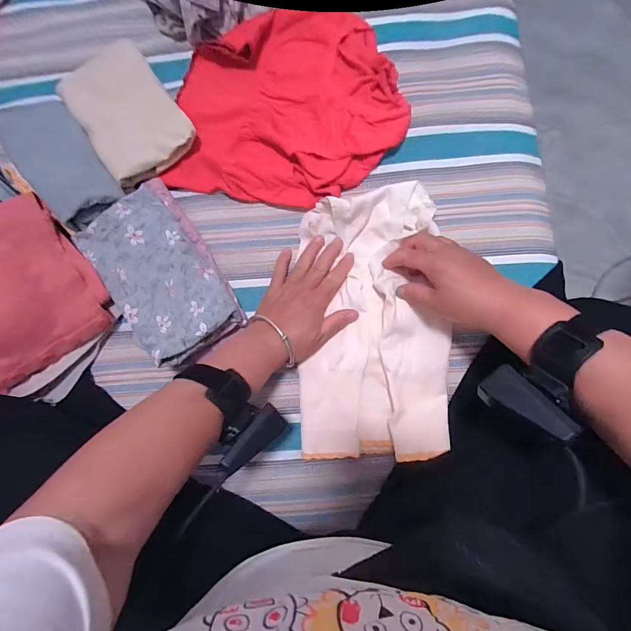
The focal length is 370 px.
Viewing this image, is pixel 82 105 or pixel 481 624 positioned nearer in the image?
pixel 481 624

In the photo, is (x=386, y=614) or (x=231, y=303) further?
(x=231, y=303)

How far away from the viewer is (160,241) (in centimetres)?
42.4

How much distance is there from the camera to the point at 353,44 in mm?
477

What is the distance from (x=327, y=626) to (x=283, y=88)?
0.547 metres

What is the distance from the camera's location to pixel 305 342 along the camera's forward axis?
0.390 metres

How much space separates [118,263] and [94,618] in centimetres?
33.9

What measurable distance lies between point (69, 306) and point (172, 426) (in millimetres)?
246

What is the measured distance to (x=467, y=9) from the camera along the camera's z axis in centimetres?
50.3

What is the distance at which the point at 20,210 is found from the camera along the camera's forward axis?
0.446 m

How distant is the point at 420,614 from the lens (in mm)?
181

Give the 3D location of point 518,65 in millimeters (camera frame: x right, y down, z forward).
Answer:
(264, -325, 477)

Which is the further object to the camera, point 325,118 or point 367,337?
point 325,118

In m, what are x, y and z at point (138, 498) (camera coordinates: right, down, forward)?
(-0.116, 0.120, 0.241)

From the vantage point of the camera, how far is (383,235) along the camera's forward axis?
43.4 cm

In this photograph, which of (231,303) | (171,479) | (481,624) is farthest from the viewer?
(231,303)

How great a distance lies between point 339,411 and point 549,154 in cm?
94.6

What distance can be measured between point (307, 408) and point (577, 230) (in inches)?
34.58

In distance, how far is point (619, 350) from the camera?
256mm

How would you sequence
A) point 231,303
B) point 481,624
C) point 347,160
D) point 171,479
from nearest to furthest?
point 481,624 < point 171,479 < point 231,303 < point 347,160

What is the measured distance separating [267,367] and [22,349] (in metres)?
0.286

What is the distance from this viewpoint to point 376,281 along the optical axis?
1.401ft

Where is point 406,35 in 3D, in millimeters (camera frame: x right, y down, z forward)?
(125, -385, 505)
